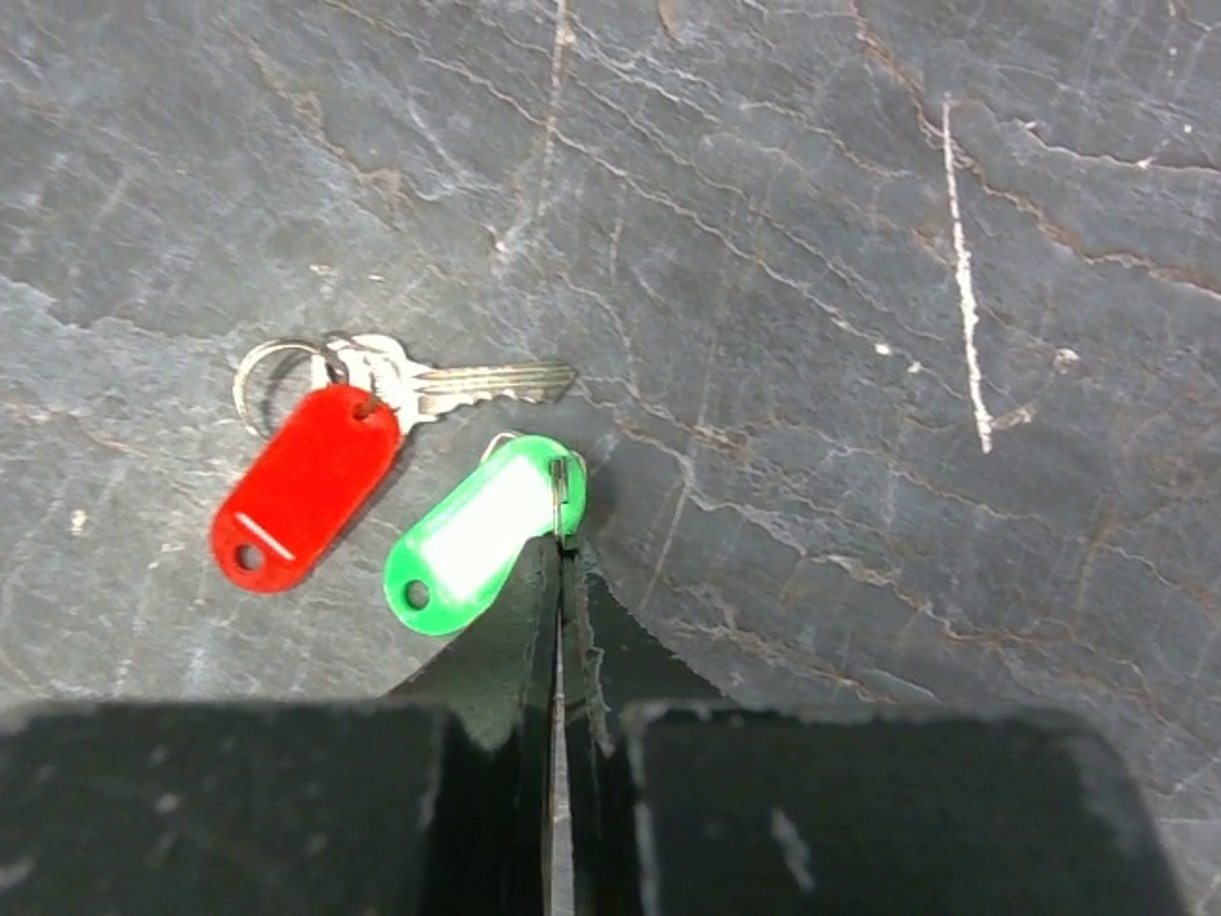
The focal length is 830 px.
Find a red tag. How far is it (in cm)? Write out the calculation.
Position in the image: (308, 485)
Edge pixels: (231, 581), (372, 400)
Span in pixels = √((372 − 231)² + (581 − 400)²) = 229 px
Actual span ≈ 4.8 cm
Distance from the camera = focal length × actual span ÷ span in pixels = 830 × 4.8 ÷ 229 = 17.4 cm
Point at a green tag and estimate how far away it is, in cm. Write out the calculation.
Position in the image: (516, 500)
Edge pixels: (402, 621), (572, 451)
Span in pixels = √((572 − 402)² + (621 − 451)²) = 240 px
Actual span ≈ 4.8 cm
Distance from the camera = focal length × actual span ÷ span in pixels = 830 × 4.8 ÷ 240 = 16.6 cm
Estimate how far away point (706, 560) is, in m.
0.163
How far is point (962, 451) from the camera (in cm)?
15.9
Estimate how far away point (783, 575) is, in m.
0.162
